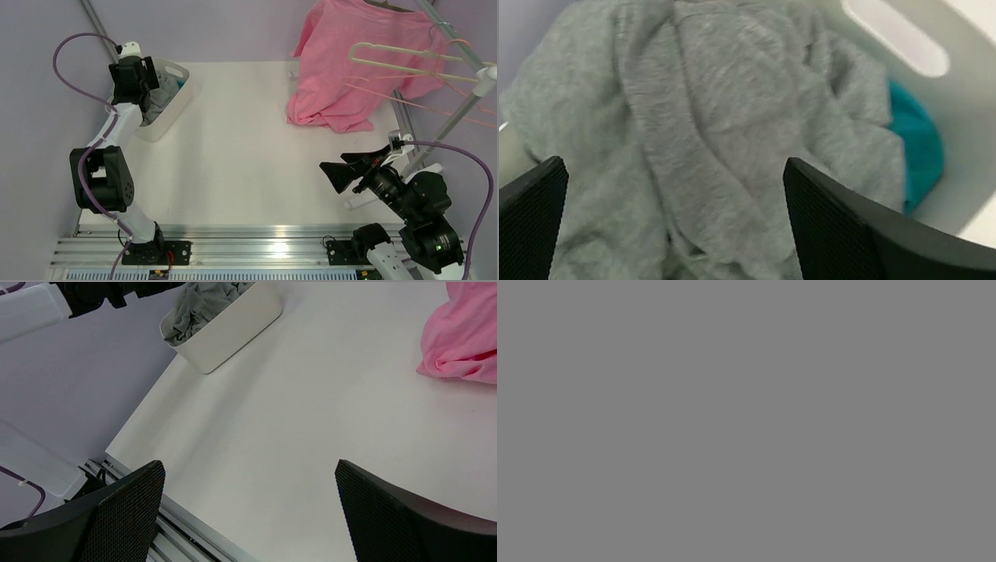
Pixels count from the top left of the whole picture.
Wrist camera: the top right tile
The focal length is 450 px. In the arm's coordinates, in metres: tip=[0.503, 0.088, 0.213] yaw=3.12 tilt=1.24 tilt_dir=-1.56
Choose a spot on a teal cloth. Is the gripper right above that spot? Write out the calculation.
Teal cloth: at (916, 138)
Going straight down, the gripper lands at: (692, 204)
Error right in the picture ≈ 0.149 m
Error up in the picture ≈ 0.061 m
Picture right, in the arm's axes = (cos(yaw), sin(yaw)) = (cos(3.12), sin(3.12)) = (-1.000, 0.022)
Picture up, in the arm's axes = (-sin(yaw), cos(yaw)) = (-0.022, -1.000)
Move = error right · picture right + error up · picture up = 0.149 · (-1.000, 0.022) + 0.061 · (-0.022, -1.000) = (-0.150, -0.058) m
Goal = tip + move = (0.503, 0.088) + (-0.150, -0.058) = (0.353, 0.030) m
Length of the move = √((-0.150)² + (-0.058)²) = 0.161 m
Lined up (within 0.02 m)? 0.161 ≥ 0.02, so no
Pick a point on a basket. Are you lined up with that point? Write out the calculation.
Basket: at (973, 81)
Going straight down, the gripper lands at: (692, 204)
Error right in the picture ≈ 0.164 m
Error up in the picture ≈ 0.079 m
Picture right, in the arm's axes = (cos(yaw), sin(yaw)) = (cos(3.12), sin(3.12)) = (-1.000, 0.022)
Picture up, in the arm's axes = (-sin(yaw), cos(yaw)) = (-0.022, -1.000)
Move = error right · picture right + error up · picture up = 0.164 · (-1.000, 0.022) + 0.079 · (-0.022, -1.000) = (-0.166, -0.075) m
Goal = tip + move = (0.503, 0.088) + (-0.166, -0.075) = (0.337, 0.013) m
Length of the move = √((-0.166)² + (-0.075)²) = 0.182 m
Lined up (within 0.02 m)? 0.182 ≥ 0.02, so no
